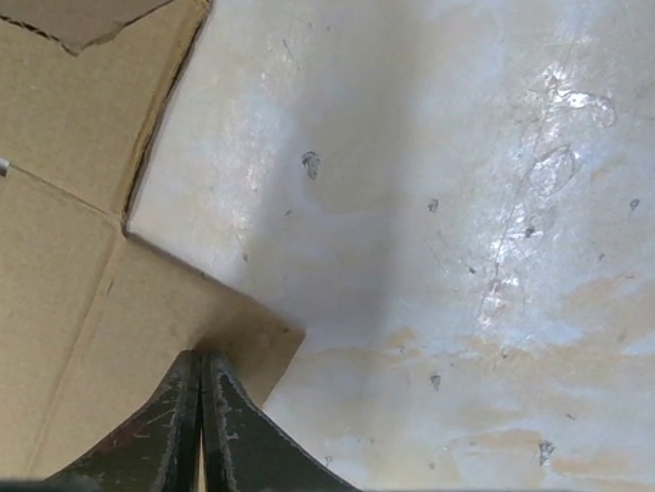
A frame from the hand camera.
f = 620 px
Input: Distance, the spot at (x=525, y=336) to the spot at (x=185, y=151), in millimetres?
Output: 82 millimetres
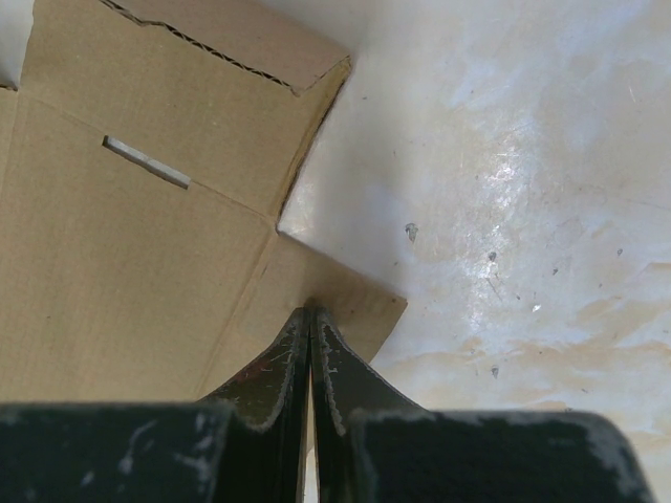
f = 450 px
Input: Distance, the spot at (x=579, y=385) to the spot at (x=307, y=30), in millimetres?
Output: 139 millimetres
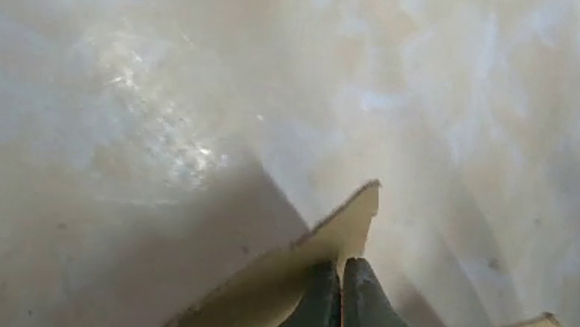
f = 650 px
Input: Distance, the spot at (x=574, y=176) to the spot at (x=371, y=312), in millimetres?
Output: 155 millimetres
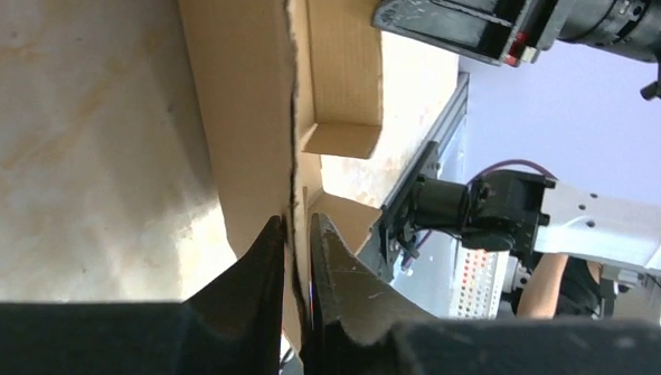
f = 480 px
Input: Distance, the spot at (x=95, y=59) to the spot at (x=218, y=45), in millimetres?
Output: 46 millimetres
